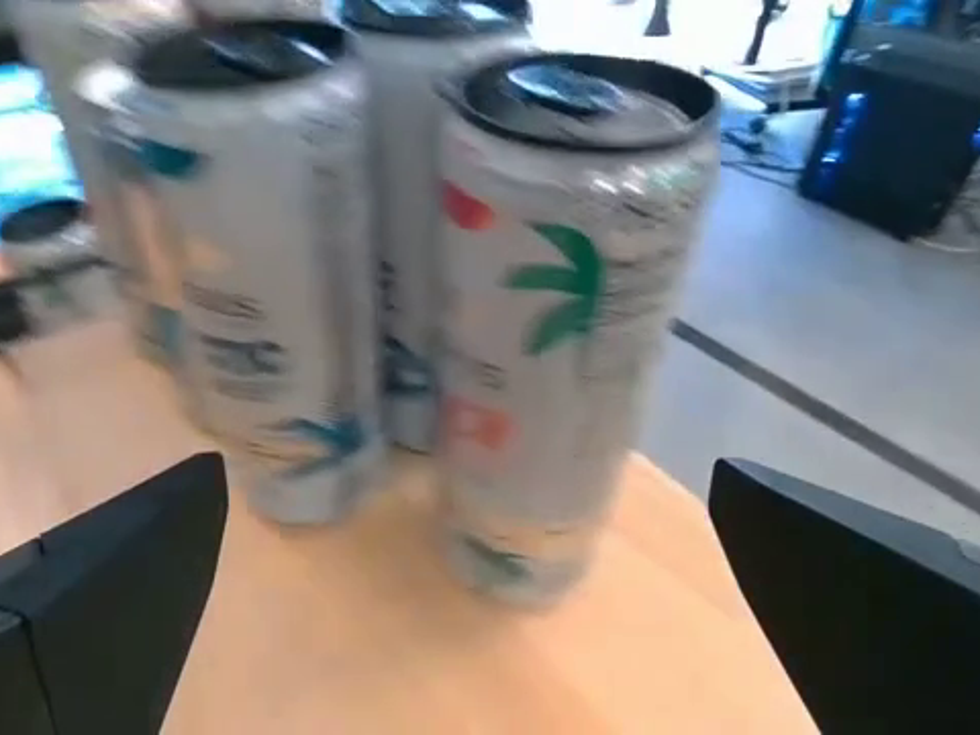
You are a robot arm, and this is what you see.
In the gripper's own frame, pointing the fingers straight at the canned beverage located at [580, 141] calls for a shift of 1 inch to the right and 2 inches up.
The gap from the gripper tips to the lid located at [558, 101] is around 3 inches.
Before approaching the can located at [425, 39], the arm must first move 0 inches to the left and 3 inches up.
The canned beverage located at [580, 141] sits 3 inches from the gripper's fingertips.
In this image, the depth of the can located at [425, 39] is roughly 6 inches.
